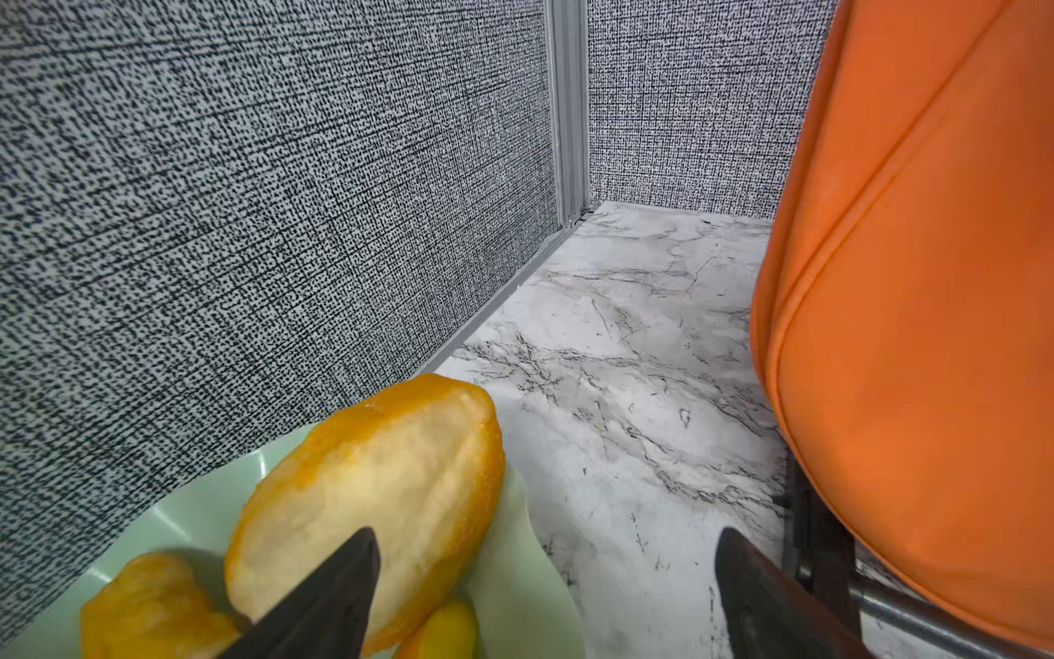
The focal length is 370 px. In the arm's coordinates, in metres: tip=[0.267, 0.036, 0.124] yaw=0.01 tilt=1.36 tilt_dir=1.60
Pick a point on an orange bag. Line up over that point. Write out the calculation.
Orange bag: at (902, 321)
Spot straight below the gripper: below the image
Offset right in the image ≈ 0.125 m
Offset up in the image ≈ 0.058 m
Image right, in the arm's axes = (cos(yaw), sin(yaw)) = (cos(0.01), sin(0.01)) = (1.000, 0.010)
Image up, in the arm's axes = (-sin(yaw), cos(yaw)) = (-0.010, 1.000)
Move = offset right × image right + offset up × image up = 0.125 × (1.000, 0.010) + 0.058 × (-0.010, 1.000) = (0.124, 0.059) m
Goal = tip + move = (0.267, 0.036) + (0.124, 0.059) = (0.391, 0.095) m
Distance to move = √(0.124² + 0.059²) = 0.137 m
Lined up before moving (within 0.02 m)? 0.137 ≥ 0.02, so no
